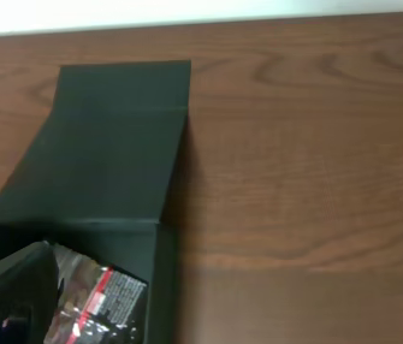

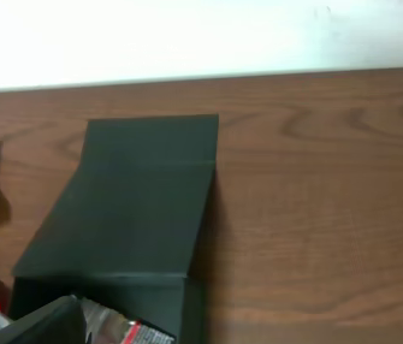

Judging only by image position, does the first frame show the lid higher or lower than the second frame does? Higher.
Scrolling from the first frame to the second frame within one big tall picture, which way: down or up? Up.
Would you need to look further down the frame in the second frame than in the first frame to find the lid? Yes.
